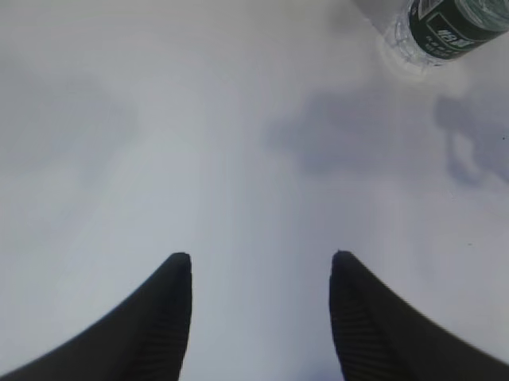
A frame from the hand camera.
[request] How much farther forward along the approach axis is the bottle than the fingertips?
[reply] 193 millimeters
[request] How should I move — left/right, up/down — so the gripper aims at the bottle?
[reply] right by 121 millimeters; up by 69 millimeters
